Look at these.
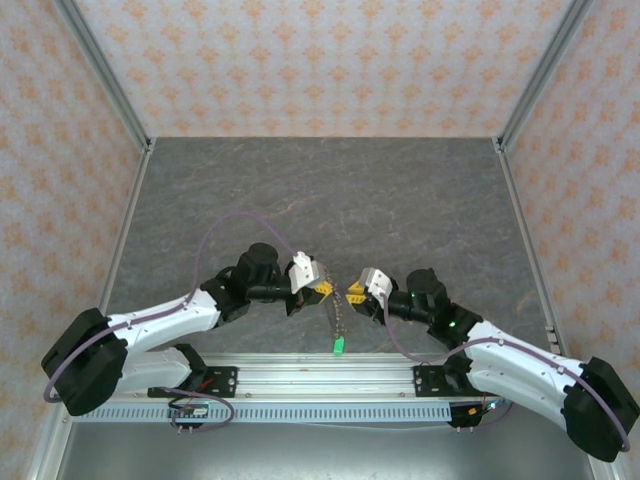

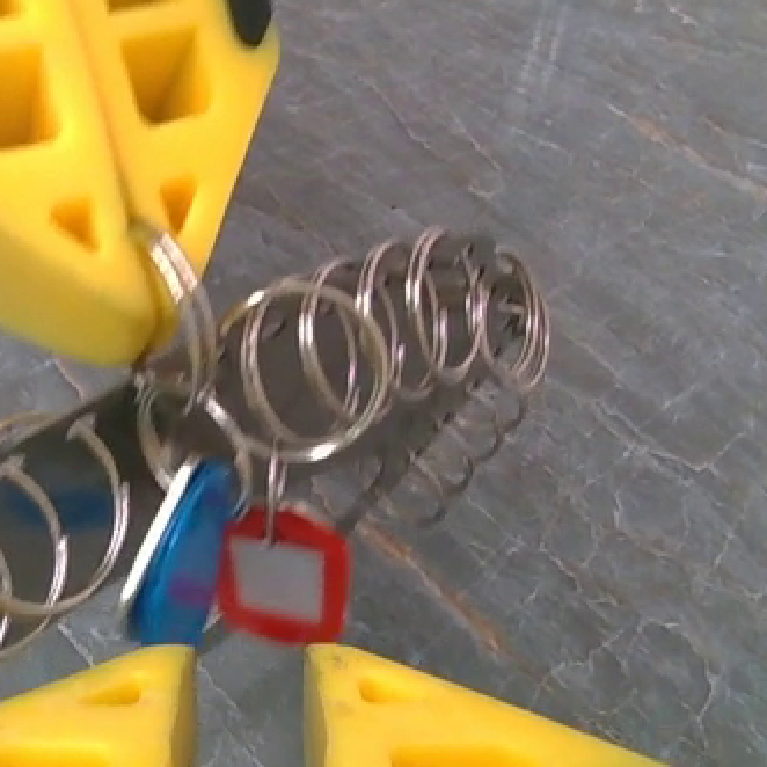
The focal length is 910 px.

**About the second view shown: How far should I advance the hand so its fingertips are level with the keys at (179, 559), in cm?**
1.8cm more.

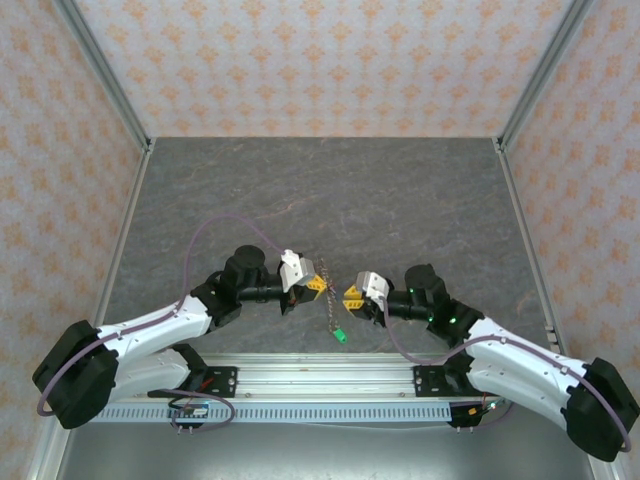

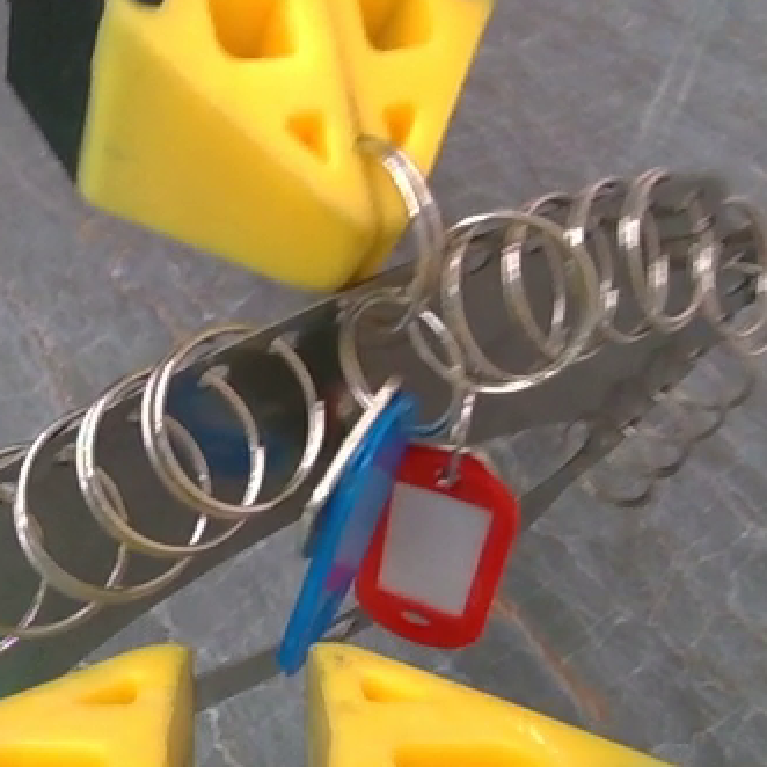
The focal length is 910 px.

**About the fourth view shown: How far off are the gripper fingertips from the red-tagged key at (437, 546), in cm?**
Close to 4.6cm.

